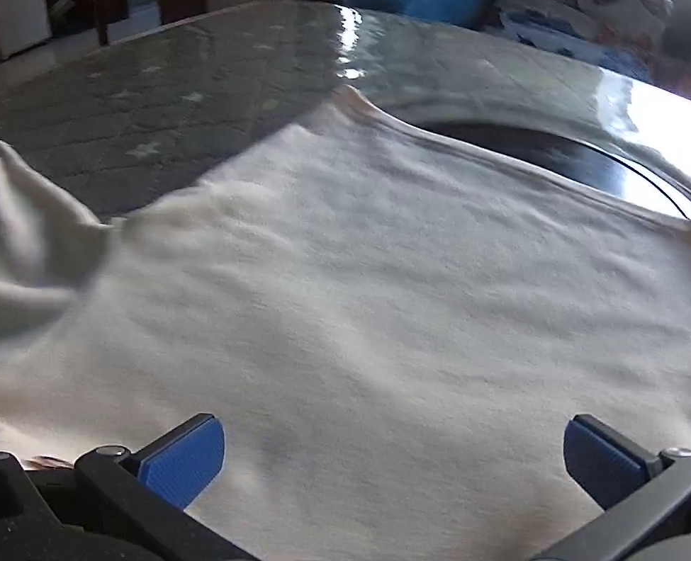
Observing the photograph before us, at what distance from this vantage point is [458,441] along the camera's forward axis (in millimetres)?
168

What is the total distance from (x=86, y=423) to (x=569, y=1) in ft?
6.082

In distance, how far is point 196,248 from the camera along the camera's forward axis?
25.5 cm

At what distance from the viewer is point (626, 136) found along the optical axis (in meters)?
0.367

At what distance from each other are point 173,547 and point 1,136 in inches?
19.46

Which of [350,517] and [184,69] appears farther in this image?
[184,69]

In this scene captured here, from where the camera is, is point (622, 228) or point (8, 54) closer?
point (622, 228)

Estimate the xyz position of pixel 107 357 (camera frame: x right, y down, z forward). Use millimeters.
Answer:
(-96, 30, 196)

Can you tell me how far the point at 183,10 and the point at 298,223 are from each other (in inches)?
127.93

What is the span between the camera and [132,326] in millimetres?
211

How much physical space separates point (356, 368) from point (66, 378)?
0.115m

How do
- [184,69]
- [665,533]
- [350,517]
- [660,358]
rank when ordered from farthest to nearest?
[184,69]
[660,358]
[350,517]
[665,533]

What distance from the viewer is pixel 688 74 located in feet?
4.456

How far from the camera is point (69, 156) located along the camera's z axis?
1.163ft

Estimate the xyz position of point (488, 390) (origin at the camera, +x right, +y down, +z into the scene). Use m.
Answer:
(0.052, 0.040, 0.186)

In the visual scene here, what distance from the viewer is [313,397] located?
0.186 meters

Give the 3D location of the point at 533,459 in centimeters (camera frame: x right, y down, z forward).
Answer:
(6.1, 5.9, 16.0)

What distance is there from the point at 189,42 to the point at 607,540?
2.168ft

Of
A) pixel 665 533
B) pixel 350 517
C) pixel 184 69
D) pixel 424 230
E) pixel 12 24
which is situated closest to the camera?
pixel 665 533

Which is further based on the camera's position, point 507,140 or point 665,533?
point 507,140

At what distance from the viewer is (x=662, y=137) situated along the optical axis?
36.9cm

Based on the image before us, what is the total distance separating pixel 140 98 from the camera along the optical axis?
1.436 ft

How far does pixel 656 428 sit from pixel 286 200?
0.218 m
